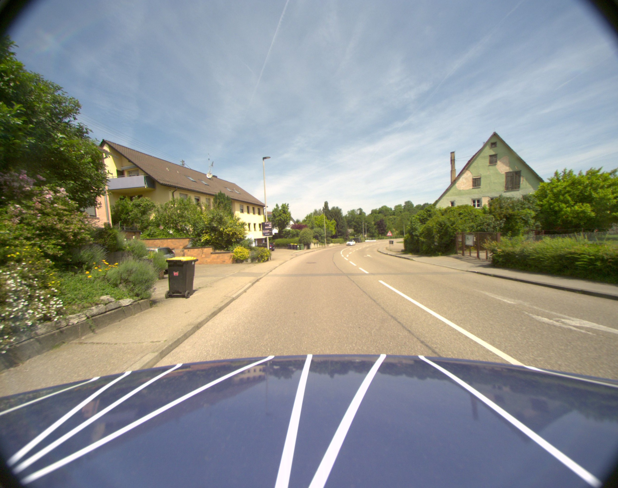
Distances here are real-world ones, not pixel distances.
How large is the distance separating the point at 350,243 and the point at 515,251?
5162cm

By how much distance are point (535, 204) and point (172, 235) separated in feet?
93.3

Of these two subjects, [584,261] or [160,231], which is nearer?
[584,261]

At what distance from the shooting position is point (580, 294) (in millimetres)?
5744

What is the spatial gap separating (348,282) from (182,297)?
580cm

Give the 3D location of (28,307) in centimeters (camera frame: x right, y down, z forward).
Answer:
(-386, 85, 298)

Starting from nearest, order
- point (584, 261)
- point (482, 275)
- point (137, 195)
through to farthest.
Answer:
point (584, 261), point (482, 275), point (137, 195)

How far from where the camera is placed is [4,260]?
3.62 meters

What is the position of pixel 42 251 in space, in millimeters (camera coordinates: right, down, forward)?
(-4910, 93, 3980)

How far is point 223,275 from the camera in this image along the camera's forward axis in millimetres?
10826

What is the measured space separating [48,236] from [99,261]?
1032 mm

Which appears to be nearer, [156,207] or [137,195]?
[156,207]

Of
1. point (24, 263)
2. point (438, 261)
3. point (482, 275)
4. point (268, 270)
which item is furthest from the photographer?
point (438, 261)

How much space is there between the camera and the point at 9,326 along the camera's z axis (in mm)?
2631

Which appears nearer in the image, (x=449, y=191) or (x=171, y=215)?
(x=171, y=215)

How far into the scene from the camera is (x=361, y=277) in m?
9.90

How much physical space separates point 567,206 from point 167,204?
30984mm

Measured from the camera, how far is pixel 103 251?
654cm

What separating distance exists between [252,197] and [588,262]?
39602 mm

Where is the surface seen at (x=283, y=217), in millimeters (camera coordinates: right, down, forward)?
(-4944, -5379, 40622)

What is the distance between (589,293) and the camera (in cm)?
578

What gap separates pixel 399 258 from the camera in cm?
2010

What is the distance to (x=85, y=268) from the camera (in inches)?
186
